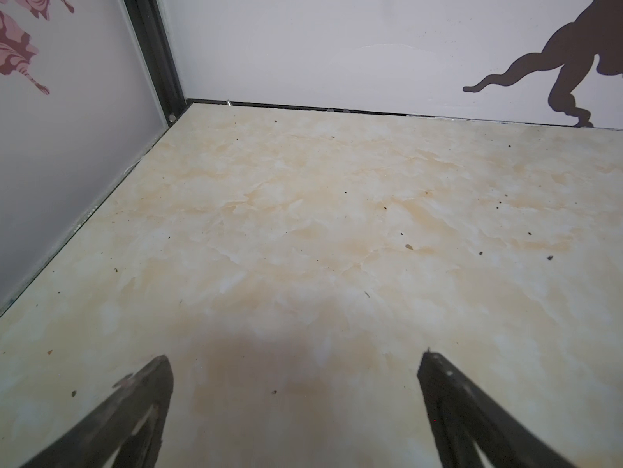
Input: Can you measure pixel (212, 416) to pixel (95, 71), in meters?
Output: My estimate is 0.36 meters.
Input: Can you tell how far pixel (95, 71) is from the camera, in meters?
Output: Its depth is about 0.28 meters.
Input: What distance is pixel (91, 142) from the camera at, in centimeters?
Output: Approximately 28 centimeters.
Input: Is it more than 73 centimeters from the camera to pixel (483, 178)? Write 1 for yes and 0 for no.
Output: 0
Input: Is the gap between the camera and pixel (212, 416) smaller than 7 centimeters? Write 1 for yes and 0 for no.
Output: 0
